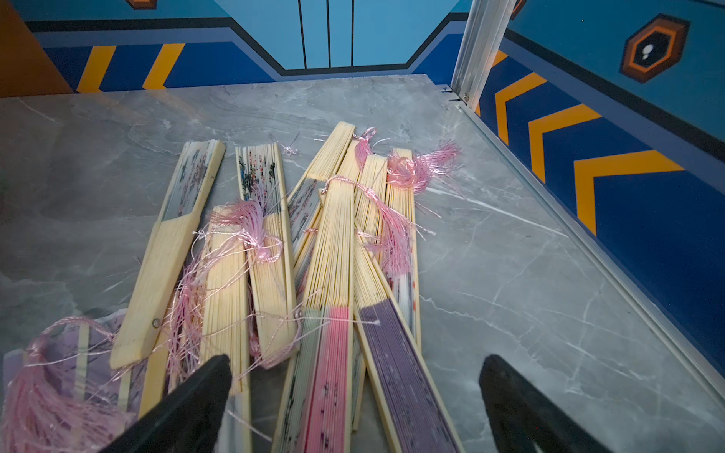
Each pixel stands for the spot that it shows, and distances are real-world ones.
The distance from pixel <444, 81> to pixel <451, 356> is 17 inches.
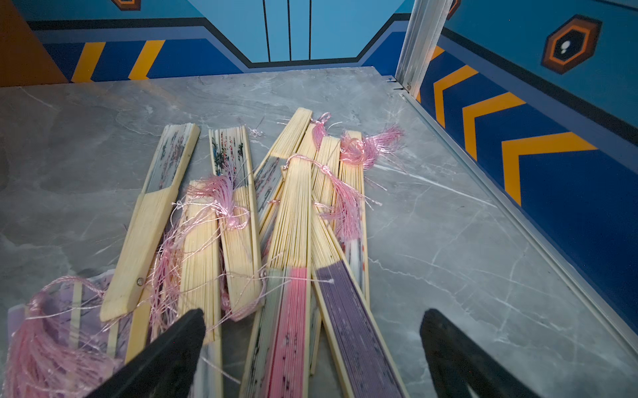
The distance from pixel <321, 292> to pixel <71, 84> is 19 inches.
